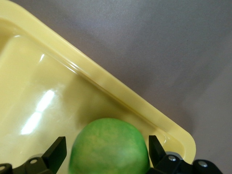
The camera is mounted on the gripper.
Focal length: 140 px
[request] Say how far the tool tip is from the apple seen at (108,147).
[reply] I estimate 5.0 cm.
